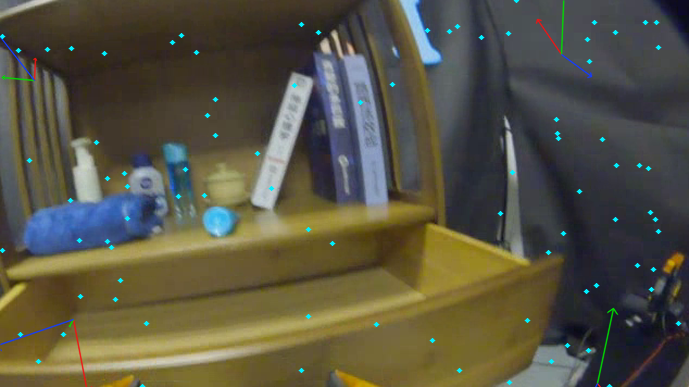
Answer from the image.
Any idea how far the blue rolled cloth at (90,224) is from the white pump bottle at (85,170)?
22.4cm.

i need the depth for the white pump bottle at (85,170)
48.5cm.

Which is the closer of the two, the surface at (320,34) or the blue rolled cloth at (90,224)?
The blue rolled cloth at (90,224).

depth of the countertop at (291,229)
39.4cm.

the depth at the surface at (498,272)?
32.0cm.

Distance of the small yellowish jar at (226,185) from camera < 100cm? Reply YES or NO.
YES.

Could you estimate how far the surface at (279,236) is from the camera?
37.3cm.

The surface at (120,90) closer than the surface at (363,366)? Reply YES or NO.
NO.

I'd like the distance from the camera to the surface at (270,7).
48.8cm.

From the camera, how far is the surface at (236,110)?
67.8cm.

